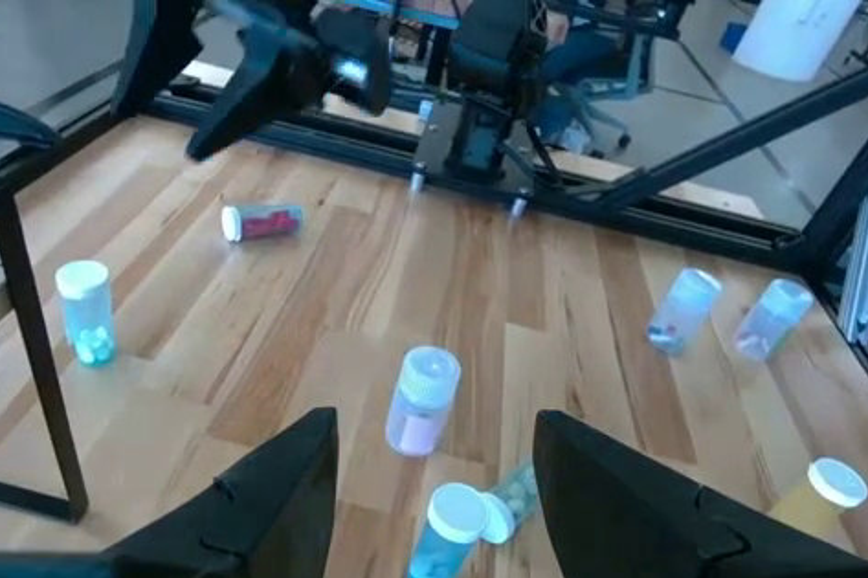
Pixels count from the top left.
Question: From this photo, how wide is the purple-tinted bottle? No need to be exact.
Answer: 3 centimetres or so.

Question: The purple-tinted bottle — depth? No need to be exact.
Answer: I'd estimate 32 centimetres.

